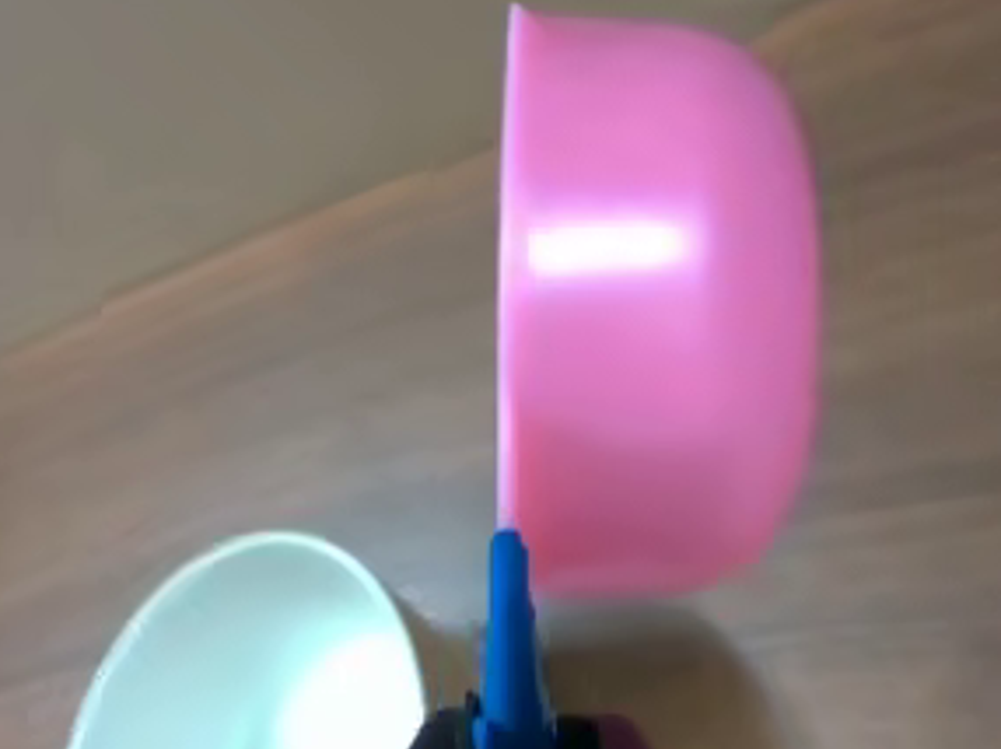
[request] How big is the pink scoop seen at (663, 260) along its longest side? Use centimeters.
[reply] 6.0 centimeters
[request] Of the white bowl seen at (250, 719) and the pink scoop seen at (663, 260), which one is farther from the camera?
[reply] the white bowl
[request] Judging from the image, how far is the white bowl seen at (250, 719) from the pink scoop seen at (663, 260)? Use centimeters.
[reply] 38.2 centimeters
